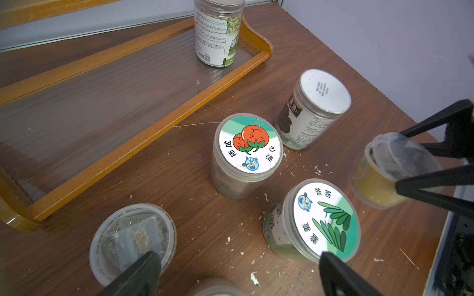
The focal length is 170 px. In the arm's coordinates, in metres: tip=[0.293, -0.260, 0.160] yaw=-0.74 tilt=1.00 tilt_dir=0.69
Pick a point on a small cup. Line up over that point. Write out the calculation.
Small cup: at (247, 149)
Spot straight below the gripper: (214, 255)
Offset right in the picture ≈ 0.024 m
Offset up in the picture ≈ 0.099 m
Picture right, in the arm's axes = (cos(yaw), sin(yaw)) = (cos(-0.74), sin(-0.74)) = (0.738, -0.674)
Picture up, in the arm's axes = (-sin(yaw), cos(yaw)) = (0.674, 0.738)
Move = offset right * picture right + offset up * picture up = 0.024 * (0.738, -0.674) + 0.099 * (0.674, 0.738) = (0.084, 0.057) m
Goal = tip + move = (0.293, -0.260) + (0.084, 0.057) = (0.377, -0.203) m
Distance to move = sqrt(0.084^2 + 0.057^2) = 0.102 m
Lined up before moving (within 0.02 m)? 0.102 >= 0.02, so no
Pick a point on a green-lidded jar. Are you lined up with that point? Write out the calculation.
Green-lidded jar: at (311, 225)
Spot straight below the gripper: (214, 255)
Offset right in the picture ≈ 0.091 m
Offset up in the picture ≈ 0.025 m
Picture right, in the arm's axes = (cos(yaw), sin(yaw)) = (cos(-0.74), sin(-0.74)) = (0.738, -0.674)
Picture up, in the arm's axes = (-sin(yaw), cos(yaw)) = (0.674, 0.738)
Move = offset right * picture right + offset up * picture up = 0.091 * (0.738, -0.674) + 0.025 * (0.674, 0.738) = (0.084, -0.043) m
Goal = tip + move = (0.293, -0.260) + (0.084, -0.043) = (0.377, -0.303) m
Distance to move = sqrt(0.084^2 + (-0.043)^2) = 0.094 m
Lined up (within 0.02 m)? 0.094 >= 0.02, so no
